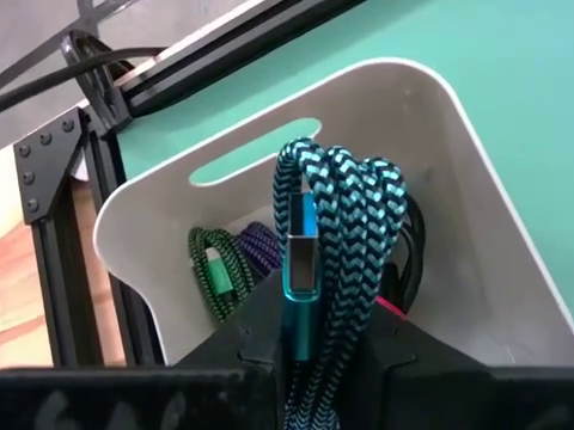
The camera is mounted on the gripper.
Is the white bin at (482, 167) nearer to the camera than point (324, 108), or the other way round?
the white bin at (482, 167)
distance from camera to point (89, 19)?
144.9 centimetres
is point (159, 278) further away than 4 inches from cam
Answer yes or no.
yes
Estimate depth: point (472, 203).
13.4 centimetres
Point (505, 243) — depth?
11.7 centimetres
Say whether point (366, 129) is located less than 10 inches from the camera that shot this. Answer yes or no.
yes
